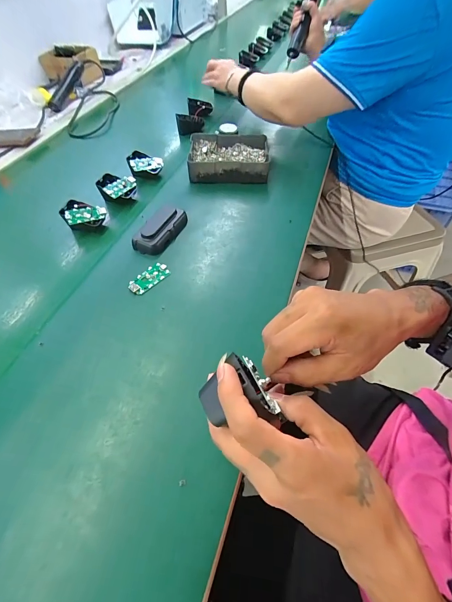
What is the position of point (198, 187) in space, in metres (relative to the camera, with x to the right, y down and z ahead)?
(-0.056, -0.233, 0.584)

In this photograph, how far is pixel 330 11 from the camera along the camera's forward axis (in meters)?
1.229

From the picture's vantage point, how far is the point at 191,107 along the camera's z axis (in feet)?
2.568

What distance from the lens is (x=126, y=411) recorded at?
12.77 inches

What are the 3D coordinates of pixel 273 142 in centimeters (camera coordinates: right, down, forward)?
(11.5, -38.8, 69.7)

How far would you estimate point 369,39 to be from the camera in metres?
0.502

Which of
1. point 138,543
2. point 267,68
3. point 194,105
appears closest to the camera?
point 138,543

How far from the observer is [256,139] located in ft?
2.019

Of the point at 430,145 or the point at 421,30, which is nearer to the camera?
the point at 421,30

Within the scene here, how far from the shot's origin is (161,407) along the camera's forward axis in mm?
325

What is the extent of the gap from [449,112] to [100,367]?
2.512 feet

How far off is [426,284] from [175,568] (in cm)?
35.2

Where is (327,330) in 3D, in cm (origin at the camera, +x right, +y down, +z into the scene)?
(7.3, 2.1, 21.2)

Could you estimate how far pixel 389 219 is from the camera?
0.735m

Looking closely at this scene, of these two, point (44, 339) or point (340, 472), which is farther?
point (44, 339)

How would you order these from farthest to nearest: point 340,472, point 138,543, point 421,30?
point 421,30 > point 138,543 > point 340,472

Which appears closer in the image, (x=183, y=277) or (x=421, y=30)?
(x=183, y=277)

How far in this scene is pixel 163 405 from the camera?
32.7 cm

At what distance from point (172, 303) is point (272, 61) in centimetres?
121.6

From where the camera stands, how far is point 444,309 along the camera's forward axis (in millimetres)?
278

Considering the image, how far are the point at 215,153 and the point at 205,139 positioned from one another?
0.037m

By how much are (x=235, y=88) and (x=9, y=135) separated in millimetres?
635

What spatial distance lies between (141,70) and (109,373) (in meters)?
1.257
